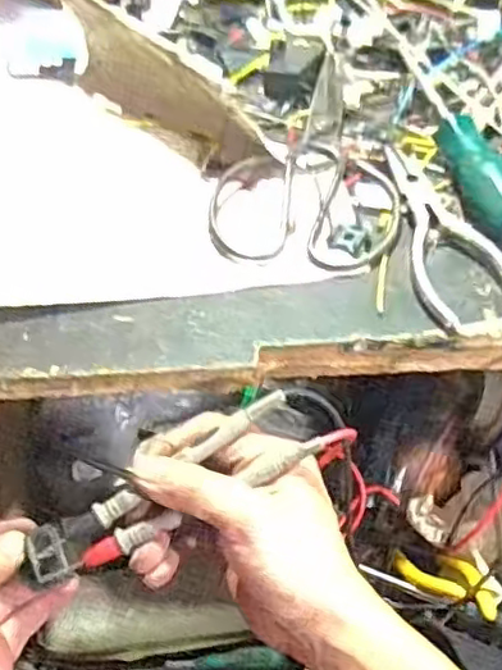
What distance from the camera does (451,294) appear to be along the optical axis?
1.449 ft

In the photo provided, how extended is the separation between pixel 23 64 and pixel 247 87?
0.172m

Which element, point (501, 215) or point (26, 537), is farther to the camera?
point (501, 215)

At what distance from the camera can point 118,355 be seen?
0.418m

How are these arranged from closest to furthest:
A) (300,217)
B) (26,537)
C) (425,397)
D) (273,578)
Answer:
(273,578)
(26,537)
(300,217)
(425,397)

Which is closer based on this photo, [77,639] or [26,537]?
[26,537]

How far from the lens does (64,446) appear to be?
542 millimetres

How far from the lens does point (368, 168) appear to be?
19.82 inches

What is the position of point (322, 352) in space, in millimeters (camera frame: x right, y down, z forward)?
(38, 11, 424)

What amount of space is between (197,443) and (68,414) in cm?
20.0

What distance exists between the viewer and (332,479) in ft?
1.736

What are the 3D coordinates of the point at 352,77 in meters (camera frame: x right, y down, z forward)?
(0.069, -0.175, 0.587)

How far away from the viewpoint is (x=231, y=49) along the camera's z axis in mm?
596

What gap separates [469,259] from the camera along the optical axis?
46.1 cm

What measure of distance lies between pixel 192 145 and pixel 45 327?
0.183 metres

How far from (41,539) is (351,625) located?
0.527 feet

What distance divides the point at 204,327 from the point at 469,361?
17.5cm

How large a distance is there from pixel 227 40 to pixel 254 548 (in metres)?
0.401

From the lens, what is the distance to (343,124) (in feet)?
1.785

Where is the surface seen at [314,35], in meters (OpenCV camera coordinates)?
(0.044, -0.216, 0.622)

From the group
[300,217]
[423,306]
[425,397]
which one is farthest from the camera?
[425,397]

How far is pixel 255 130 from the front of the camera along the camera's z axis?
50.6 cm

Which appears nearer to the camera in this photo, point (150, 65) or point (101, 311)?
point (101, 311)
